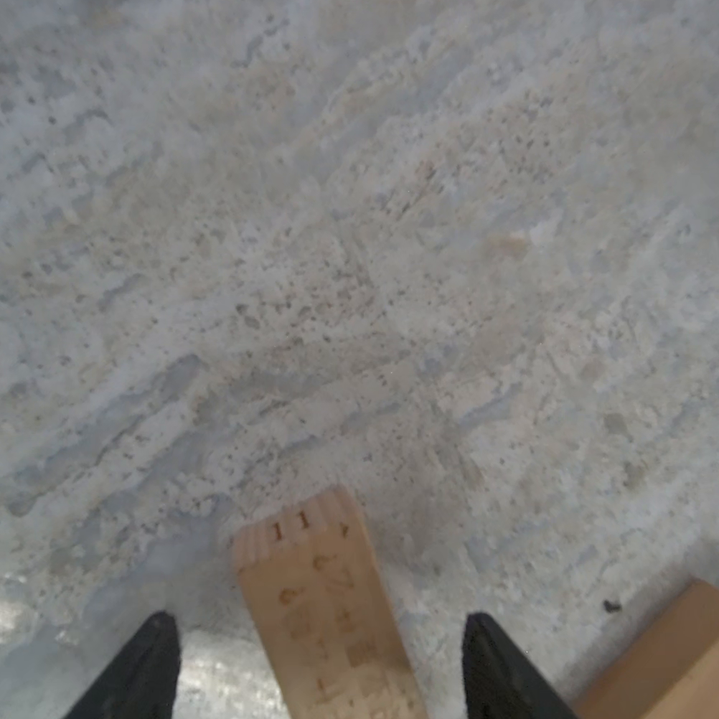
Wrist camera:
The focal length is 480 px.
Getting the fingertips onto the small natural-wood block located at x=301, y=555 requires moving 0.4 centimeters to the left, 2.0 centimeters up and 0.1 centimeters back.
